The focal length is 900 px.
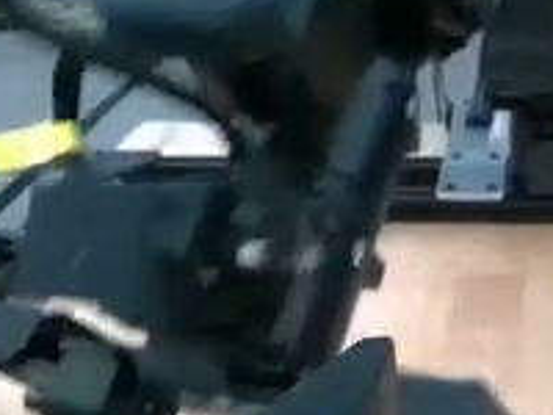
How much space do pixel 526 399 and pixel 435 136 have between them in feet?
1.037

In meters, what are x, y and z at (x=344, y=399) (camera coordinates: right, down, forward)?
(0.007, 0.018, 0.087)

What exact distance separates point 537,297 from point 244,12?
38.8 cm

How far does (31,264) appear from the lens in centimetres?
24.7

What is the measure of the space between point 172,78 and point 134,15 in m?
0.022

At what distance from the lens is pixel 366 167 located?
0.267 meters

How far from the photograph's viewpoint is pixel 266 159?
268 millimetres

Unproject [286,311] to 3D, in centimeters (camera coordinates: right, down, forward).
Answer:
(0.4, 2.8, 24.9)

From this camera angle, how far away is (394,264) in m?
0.622

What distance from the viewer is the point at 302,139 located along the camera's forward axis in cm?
27.1

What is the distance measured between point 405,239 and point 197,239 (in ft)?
1.424

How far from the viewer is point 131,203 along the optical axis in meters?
0.236

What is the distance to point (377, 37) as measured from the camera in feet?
0.966

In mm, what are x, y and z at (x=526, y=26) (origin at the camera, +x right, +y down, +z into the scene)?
(163, -120, 572)

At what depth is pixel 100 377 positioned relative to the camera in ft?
0.913

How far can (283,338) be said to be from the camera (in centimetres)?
25.0

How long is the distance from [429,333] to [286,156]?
305mm
